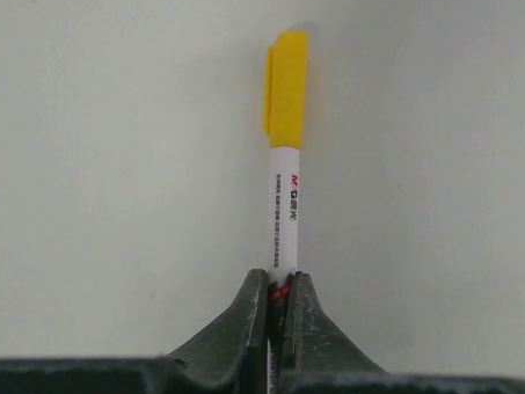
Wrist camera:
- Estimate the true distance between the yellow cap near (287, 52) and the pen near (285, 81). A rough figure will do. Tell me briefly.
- Around 1 centimeter, point to point.
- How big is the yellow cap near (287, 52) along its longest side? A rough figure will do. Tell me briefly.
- Approximately 4 centimeters.
